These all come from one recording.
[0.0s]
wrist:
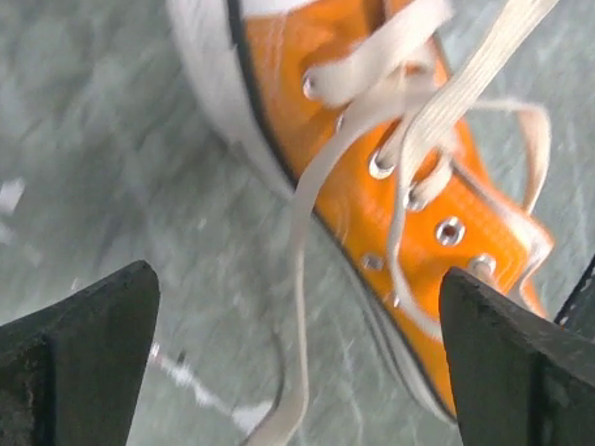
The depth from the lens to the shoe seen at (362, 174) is 0.177 metres.
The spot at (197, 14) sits 0.157 metres from the camera.
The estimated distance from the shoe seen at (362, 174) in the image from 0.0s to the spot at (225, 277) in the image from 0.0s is 0.065 metres.
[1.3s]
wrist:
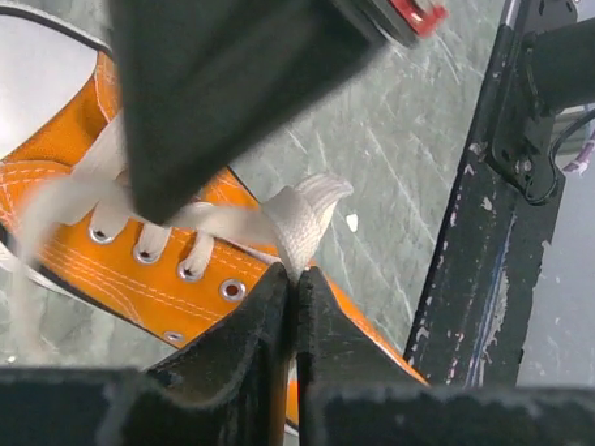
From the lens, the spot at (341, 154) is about 0.322 metres away.
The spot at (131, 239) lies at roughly 0.197 metres from the camera.
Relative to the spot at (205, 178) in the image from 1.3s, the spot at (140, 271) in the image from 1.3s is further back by 0.050 metres.
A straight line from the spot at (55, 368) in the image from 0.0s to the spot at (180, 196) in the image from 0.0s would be 0.103 metres long.
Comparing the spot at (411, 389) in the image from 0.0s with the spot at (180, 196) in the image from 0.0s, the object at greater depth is the spot at (411, 389) in the image from 0.0s.
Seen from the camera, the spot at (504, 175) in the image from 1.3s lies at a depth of 0.413 metres.
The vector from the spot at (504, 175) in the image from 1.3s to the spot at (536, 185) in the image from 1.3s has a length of 0.040 metres.
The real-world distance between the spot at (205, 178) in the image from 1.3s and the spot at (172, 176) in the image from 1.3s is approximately 0.009 metres.
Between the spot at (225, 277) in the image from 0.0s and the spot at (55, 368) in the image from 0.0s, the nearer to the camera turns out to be the spot at (55, 368) in the image from 0.0s.
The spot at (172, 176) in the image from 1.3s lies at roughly 0.147 metres from the camera.
